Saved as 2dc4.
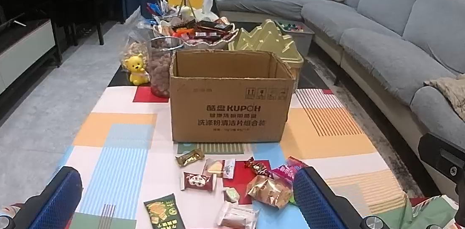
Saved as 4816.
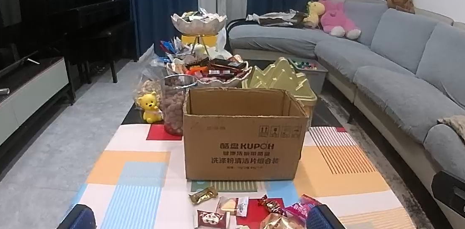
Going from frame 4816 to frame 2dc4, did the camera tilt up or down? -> Down.
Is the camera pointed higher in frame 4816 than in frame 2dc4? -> Yes.
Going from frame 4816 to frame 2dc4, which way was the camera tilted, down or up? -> Down.
